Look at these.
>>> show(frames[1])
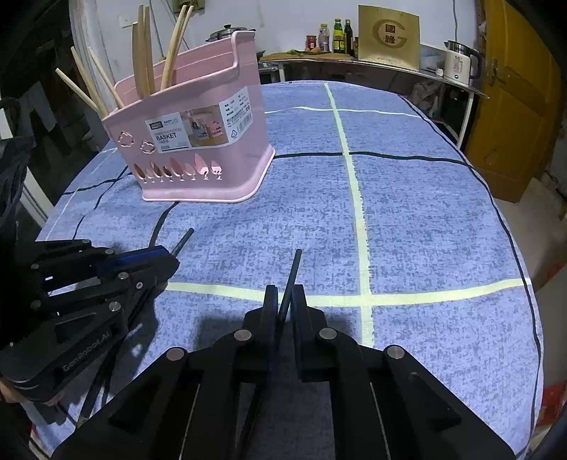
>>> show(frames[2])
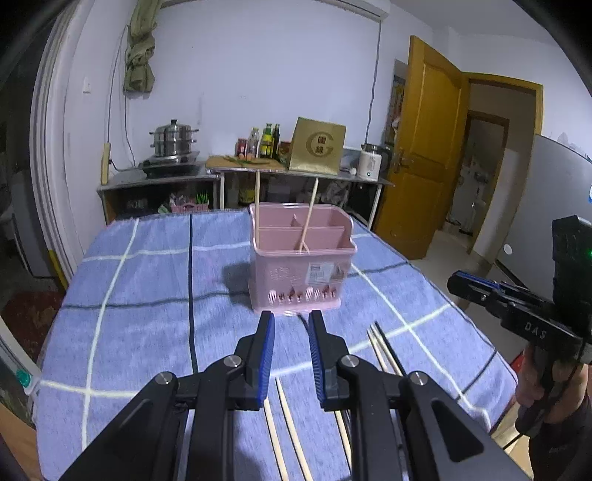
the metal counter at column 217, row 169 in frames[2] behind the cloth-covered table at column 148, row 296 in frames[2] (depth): 757 mm
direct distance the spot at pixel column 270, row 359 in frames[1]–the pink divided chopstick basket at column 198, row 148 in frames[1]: 153 mm
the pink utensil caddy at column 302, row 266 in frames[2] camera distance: 306 mm
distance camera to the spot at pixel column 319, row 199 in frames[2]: 1678 mm
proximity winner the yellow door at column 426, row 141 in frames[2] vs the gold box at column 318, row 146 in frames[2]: the gold box
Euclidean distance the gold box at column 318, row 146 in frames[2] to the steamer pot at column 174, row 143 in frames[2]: 825 mm
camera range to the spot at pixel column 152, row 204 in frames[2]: 1167 mm
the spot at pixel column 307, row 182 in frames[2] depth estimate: 1667 mm
